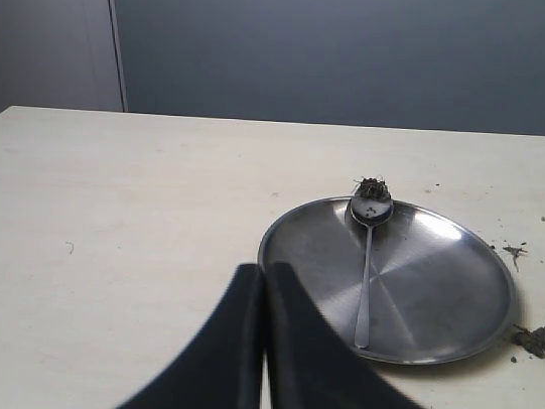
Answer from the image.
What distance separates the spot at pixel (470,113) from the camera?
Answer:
97.4 cm from the camera.
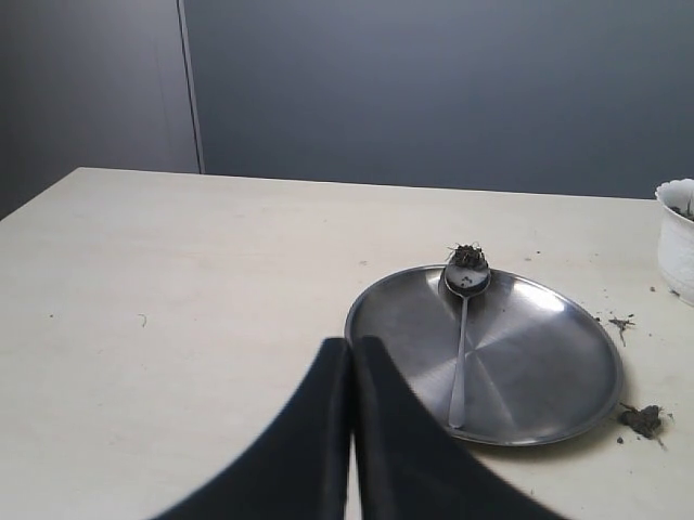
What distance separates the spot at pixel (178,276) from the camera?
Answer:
49.6 cm from the camera.
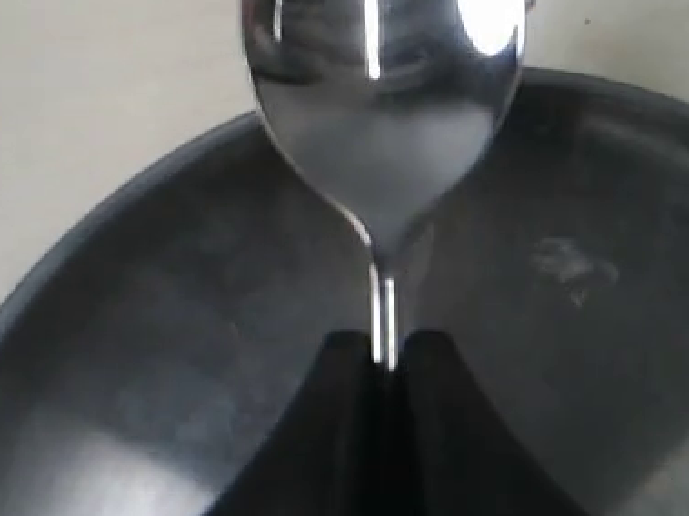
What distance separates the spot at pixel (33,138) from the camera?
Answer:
18.8 cm from the camera.
